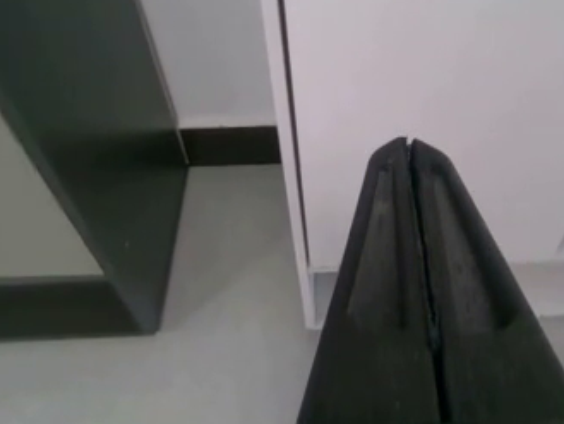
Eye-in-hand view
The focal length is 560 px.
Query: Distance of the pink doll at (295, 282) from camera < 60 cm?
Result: The camera can't see the pink doll from here.
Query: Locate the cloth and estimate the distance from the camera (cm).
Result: I don't see the cloth anywhere in the frame.
Query: Between the point at (110, 332) and the point at (158, 421), what's the distance in cm? Round it. Tell me briefly.
Result: Looks like 8 cm.
Query: distance camera the pale floor at (211, 347)
(Unit: cm) Round it. Tell me briefly.
Result: It's roughly 46 cm from the lens.
Query: How far away from the viewer does the point at (136, 100) sit in cm? Round it. Tell me briefly.
Result: Roughly 43 cm.
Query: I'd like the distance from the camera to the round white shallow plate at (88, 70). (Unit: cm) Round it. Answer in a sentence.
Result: No round white shallow plate in view, so I can't say.
